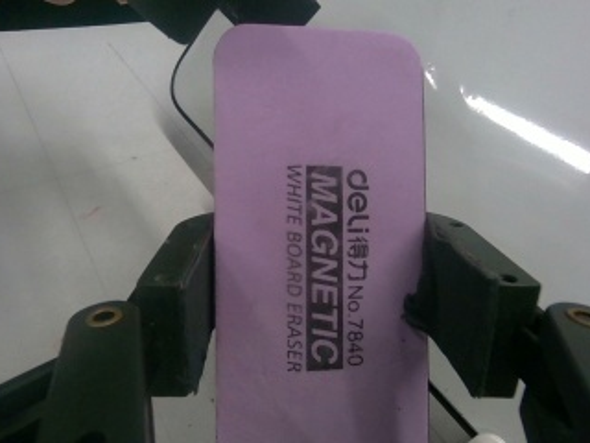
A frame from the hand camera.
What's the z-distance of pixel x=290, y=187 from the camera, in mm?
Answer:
Around 81 millimetres.
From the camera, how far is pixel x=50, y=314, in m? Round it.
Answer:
Around 0.18 metres.
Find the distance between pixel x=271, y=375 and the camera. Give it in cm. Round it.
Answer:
Around 8 centimetres.
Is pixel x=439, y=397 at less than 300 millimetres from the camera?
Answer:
Yes.
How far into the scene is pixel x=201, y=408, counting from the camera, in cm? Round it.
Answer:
Around 16 centimetres.
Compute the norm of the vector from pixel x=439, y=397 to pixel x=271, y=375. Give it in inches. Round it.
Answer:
Around 4 inches.
